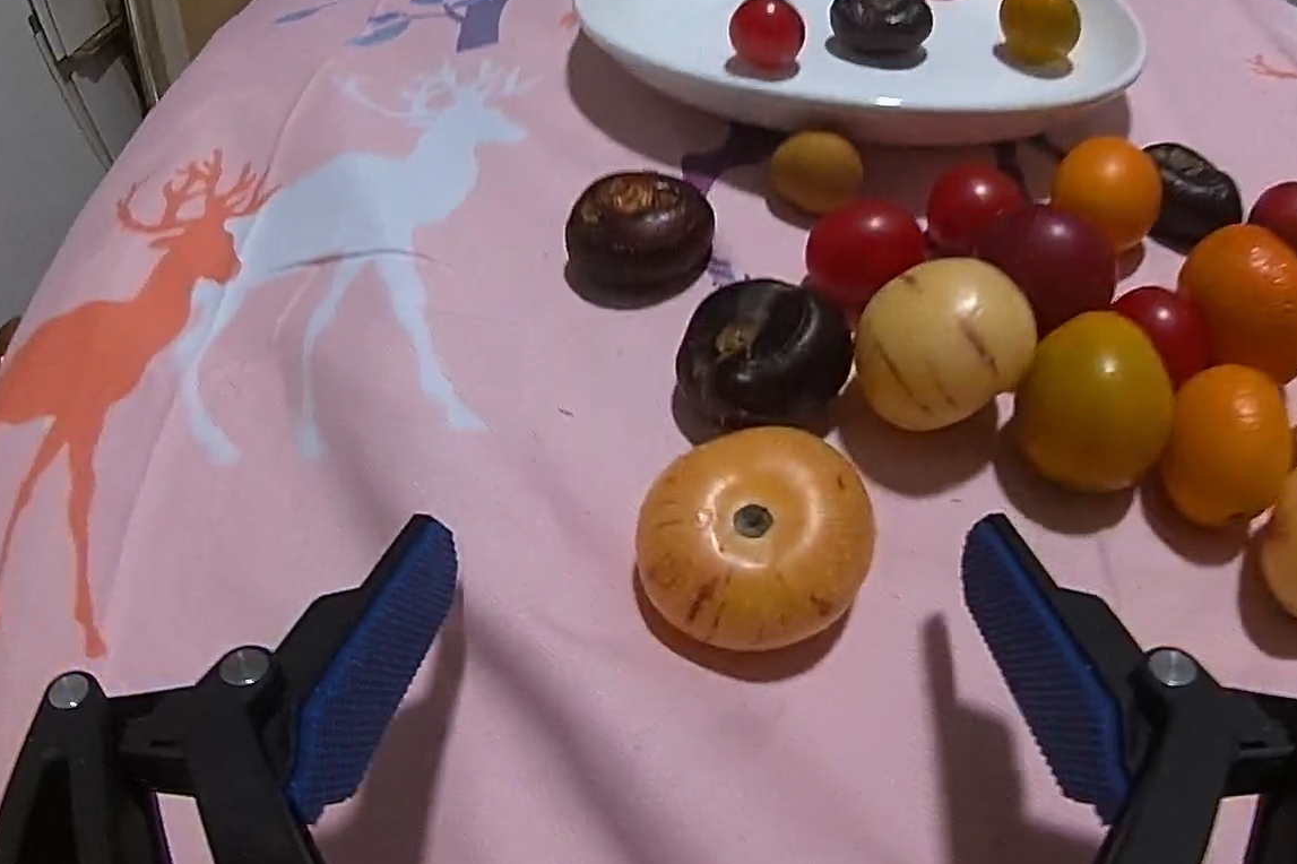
1. Which wording, farther from or closer to, turns 'the dark fruit located at (x=879, y=16) is ___ the lens than the big yellow-orange fruit located at (x=754, y=553)' into a correct statement?
Farther from.
2. If the image were wrongly displayed as its mirror image, which way would one look from the big yellow-orange fruit located at (x=754, y=553) to find the yellow fruit located at (x=1040, y=22), right or left?
Left.
3. To push the dark fruit located at (x=879, y=16) off the nearer of the photo's left and right edges, which side of it do I poke, right or left?
Left.
4. Would a stick that only spans the distance from the camera to the dark fruit located at (x=879, y=16) be long enough to touch the big yellow-orange fruit located at (x=754, y=553) from the camera?
Yes.
